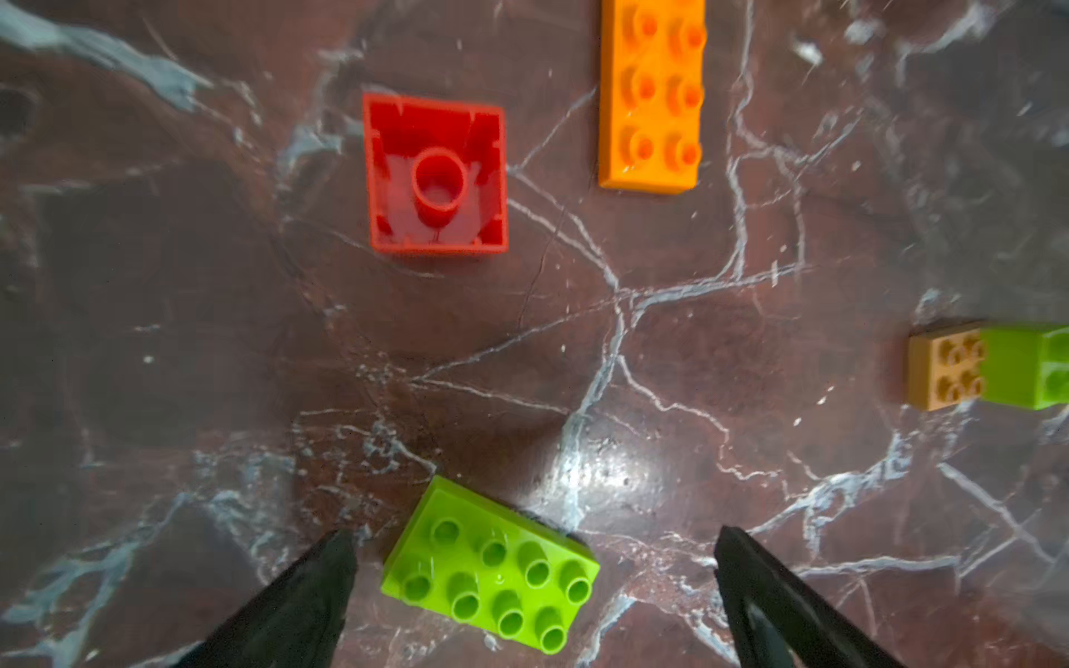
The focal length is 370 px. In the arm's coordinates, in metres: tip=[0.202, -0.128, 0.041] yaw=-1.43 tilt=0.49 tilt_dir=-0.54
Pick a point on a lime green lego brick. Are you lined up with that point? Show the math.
Lime green lego brick: at (491, 569)
Where the gripper would land: (503, 486)
Gap right in the image ≈ -0.007 m
Gap up in the image ≈ -0.016 m
Image right, in the arm's axes = (cos(yaw), sin(yaw)) = (cos(-1.43), sin(-1.43)) = (0.140, -0.990)
Image up, in the arm's axes = (-sin(yaw), cos(yaw)) = (0.990, 0.140)
Move = gap right × image right + gap up × image up = -0.007 × (0.140, -0.990) + (-0.016) × (0.990, 0.140) = (-0.017, 0.005) m
Target = tip + move = (0.202, -0.128) + (-0.017, 0.005) = (0.185, -0.123) m
Distance to move = √((-0.017)² + 0.005²) = 0.018 m
Lined up (within 0.02 m)? 0.018 < 0.02, so yes
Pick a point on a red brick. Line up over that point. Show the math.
Red brick: at (436, 173)
Where the gripper would land: (503, 486)
Gap right in the image ≈ -0.021 m
Gap up in the image ≈ 0.089 m
Image right, in the arm's axes = (cos(yaw), sin(yaw)) = (cos(-1.43), sin(-1.43)) = (0.140, -0.990)
Image up, in the arm's axes = (-sin(yaw), cos(yaw)) = (0.990, 0.140)
Move = gap right × image right + gap up × image up = -0.021 × (0.140, -0.990) + 0.089 × (0.990, 0.140) = (0.085, 0.033) m
Target = tip + move = (0.202, -0.128) + (0.085, 0.033) = (0.287, -0.095) m
Distance to move = √(0.085² + 0.033²) = 0.091 m
Lined up before the move (within 0.02 m)? 0.091 ≥ 0.02, so no
